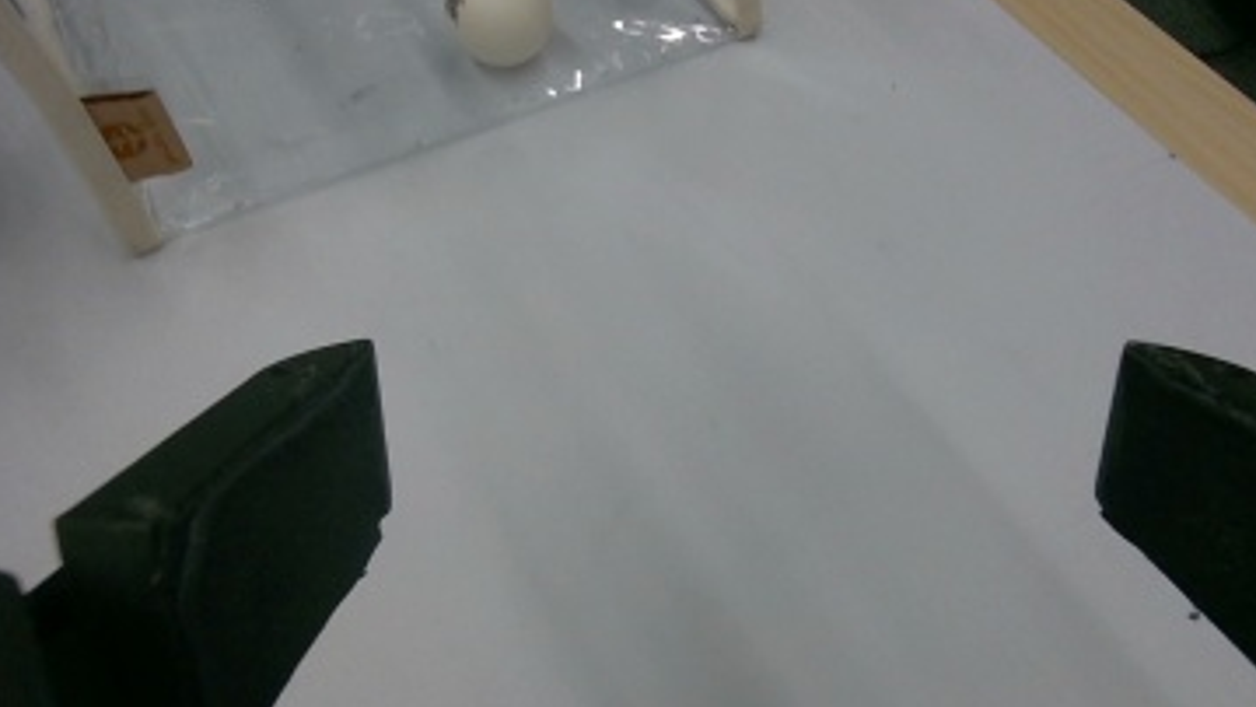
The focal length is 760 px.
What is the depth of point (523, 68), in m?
0.31
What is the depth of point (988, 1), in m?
0.36
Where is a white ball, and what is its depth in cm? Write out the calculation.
Position in the image: (502, 8)
Endpoints: (446, 10), (551, 10)
Size in pixels = 551 - 446 = 105 px
Actual size ≈ 4.0 cm
Depth = focal length × actual size / size in pixels = 760 × 4.0 / 105 = 29.0 cm
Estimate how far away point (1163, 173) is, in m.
0.31
